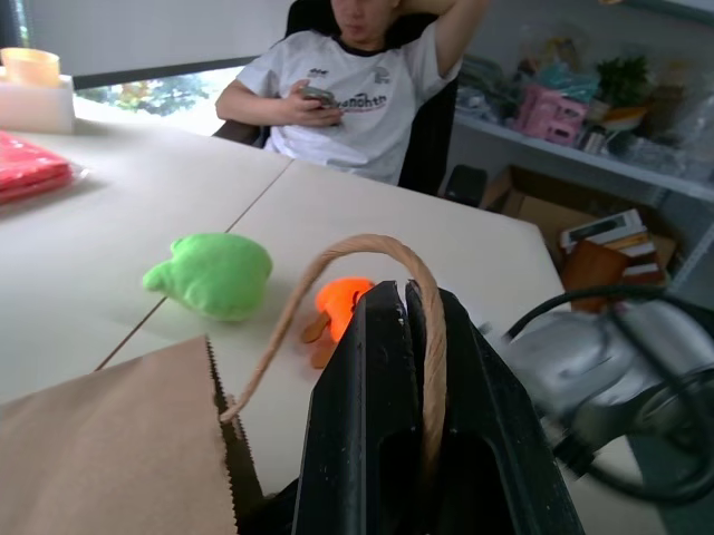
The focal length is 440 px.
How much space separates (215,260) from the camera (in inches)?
12.94

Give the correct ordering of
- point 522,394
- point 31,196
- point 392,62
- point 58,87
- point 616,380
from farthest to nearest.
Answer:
1. point 392,62
2. point 58,87
3. point 31,196
4. point 616,380
5. point 522,394

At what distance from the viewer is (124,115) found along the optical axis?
2.251ft

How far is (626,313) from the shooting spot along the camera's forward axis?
0.748 ft

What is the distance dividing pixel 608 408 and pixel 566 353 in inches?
1.24

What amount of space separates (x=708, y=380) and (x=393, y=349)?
0.206 meters

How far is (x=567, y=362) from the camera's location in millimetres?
224

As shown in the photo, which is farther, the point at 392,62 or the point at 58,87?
the point at 392,62

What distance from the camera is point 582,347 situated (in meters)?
0.226

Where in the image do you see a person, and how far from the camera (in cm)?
(357, 78), 100.3 cm

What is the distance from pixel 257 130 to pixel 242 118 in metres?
0.045

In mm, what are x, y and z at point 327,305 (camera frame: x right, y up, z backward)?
(-23, -28, -346)

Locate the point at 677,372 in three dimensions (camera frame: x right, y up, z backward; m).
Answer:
(0.150, -0.048, -0.202)

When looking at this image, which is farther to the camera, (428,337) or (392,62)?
(392,62)

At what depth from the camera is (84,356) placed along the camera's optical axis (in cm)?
29.2

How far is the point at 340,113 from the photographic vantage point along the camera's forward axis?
0.993 meters

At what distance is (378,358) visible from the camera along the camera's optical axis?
6.6 centimetres

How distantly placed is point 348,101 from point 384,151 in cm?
13.8
